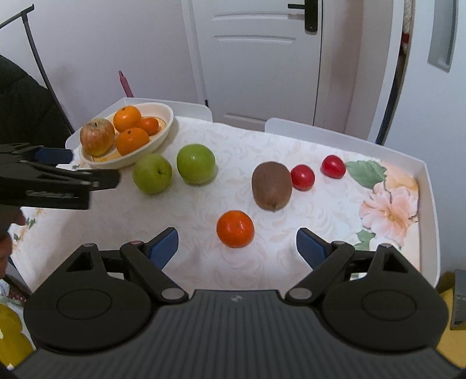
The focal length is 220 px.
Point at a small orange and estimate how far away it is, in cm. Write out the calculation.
Position in the image: (235, 229)
Edges: (216, 229), (254, 229)
Span in pixels = 254 - 216 = 38 px
Physical span ≈ 4.0 cm
Distance from the camera = focal length × physical span / span in pixels = 220 × 4.0 / 38 = 23.2 cm
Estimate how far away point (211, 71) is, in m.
1.299
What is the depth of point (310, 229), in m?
0.236
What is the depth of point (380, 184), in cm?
26.5
